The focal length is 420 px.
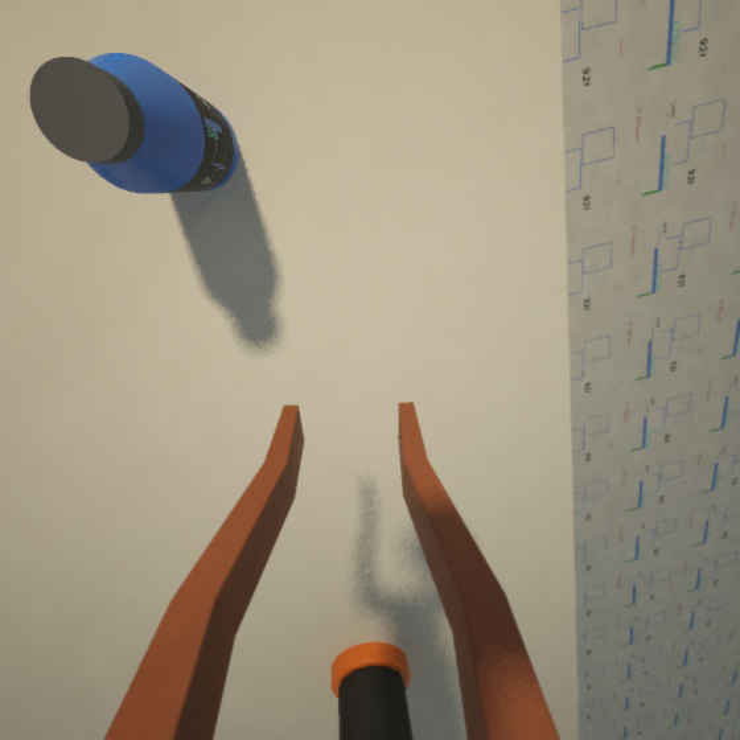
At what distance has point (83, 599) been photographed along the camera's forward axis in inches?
15.75

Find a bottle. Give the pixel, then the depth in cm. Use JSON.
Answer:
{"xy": [132, 124], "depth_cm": 14.2}

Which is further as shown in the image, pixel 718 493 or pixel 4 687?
pixel 718 493

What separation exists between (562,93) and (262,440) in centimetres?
32.7

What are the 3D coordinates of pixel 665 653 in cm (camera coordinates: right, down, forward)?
(148.0, 142.0, 208.4)

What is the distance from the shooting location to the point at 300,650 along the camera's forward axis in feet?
1.51

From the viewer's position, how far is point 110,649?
431 millimetres

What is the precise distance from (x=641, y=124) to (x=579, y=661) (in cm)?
230.2

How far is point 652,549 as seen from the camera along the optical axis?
1.76 m

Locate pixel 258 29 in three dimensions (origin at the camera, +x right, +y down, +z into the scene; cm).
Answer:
(-6.4, -19.4, 23.7)

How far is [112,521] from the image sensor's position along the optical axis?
0.37 metres

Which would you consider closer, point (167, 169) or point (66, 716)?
point (167, 169)

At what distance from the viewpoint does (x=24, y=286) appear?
0.28 m

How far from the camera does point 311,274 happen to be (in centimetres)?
29.6

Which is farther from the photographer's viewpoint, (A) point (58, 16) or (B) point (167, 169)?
(A) point (58, 16)

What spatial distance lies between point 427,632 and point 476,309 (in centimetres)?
37.4

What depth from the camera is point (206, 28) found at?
0.23m

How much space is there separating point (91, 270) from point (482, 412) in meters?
0.31
